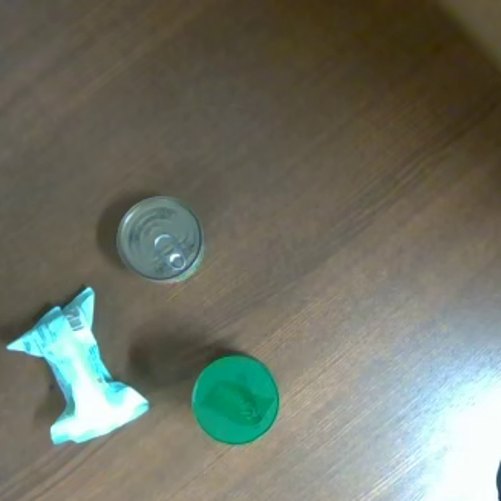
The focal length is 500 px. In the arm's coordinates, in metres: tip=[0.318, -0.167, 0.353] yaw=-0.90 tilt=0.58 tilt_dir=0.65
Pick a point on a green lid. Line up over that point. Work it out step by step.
Green lid: pixel (233, 396)
Going straight down, the gripper lands at: (244, 379)
Gap right in the picture ≈ -0.008 m
Gap up in the picture ≈ -0.012 m
Picture right, in the arm's axes = (cos(yaw), sin(yaw)) = (cos(-0.90), sin(-0.90)) = (0.622, -0.783)
Picture up, in the arm's axes = (-sin(yaw), cos(yaw)) = (0.783, 0.622)
Move = gap right × picture right + gap up × picture up = -0.008 × (0.622, -0.783) + (-0.012) × (0.783, 0.622) = (-0.014, -0.001) m
Goal = tip + move = (0.318, -0.167) + (-0.014, -0.001) = (0.304, -0.168) m
Distance to move = √((-0.014)² + (-0.001)²) = 0.014 m
Lined up before the move (within 0.02 m)? 0.014 < 0.02, so yes
